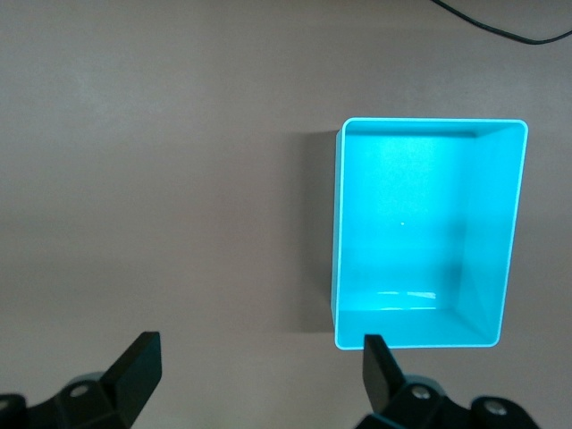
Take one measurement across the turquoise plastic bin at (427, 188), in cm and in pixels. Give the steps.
Actual span ≈ 24.7 cm
Opposite edges: (334, 231), (513, 237)
Span in pixels = sqrt((513 - 334)^2 + (237 - 231)^2) = 179 px
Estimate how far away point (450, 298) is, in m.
0.589
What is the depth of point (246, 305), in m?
0.578
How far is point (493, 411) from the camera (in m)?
0.093
